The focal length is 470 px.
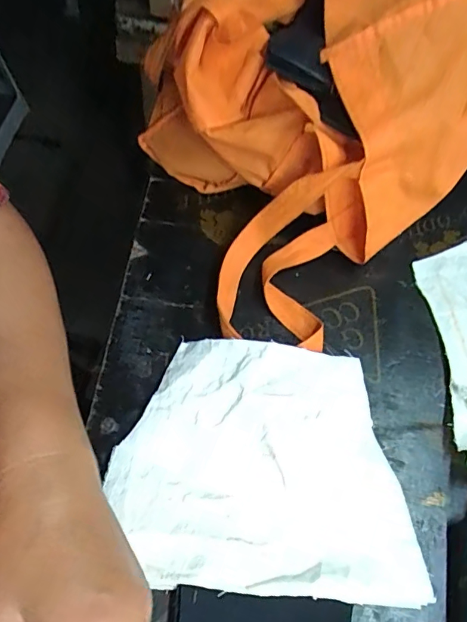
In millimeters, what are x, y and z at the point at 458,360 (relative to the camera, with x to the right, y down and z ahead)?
(182, 43, 375)

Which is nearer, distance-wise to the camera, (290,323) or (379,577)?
(379,577)

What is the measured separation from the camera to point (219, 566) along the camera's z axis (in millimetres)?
272

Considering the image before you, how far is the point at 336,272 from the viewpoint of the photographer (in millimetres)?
418

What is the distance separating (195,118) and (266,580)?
33.8 centimetres

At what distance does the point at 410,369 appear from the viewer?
37.8 centimetres

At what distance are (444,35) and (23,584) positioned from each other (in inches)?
16.42

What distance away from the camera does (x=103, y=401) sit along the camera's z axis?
34.5 cm

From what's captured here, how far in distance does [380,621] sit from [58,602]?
0.696ft

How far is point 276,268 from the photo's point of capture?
15.63 inches

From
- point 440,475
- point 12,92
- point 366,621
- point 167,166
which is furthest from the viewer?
point 12,92

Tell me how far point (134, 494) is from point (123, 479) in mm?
13

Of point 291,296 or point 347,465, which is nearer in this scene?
point 347,465

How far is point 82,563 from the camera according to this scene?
0.189 meters

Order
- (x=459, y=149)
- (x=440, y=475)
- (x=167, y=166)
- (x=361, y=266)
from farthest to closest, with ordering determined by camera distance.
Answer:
(x=167, y=166), (x=361, y=266), (x=459, y=149), (x=440, y=475)

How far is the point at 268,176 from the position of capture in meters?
0.404

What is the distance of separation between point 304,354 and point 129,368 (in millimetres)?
135

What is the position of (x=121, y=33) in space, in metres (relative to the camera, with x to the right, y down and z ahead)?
(-0.241, -0.590, 1.098)

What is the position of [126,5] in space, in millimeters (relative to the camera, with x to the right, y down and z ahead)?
(-218, -615, 1046)

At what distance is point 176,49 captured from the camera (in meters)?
0.419

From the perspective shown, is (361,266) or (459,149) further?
(361,266)

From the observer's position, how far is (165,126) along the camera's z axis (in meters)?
0.441

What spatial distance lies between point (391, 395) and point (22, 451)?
0.883ft
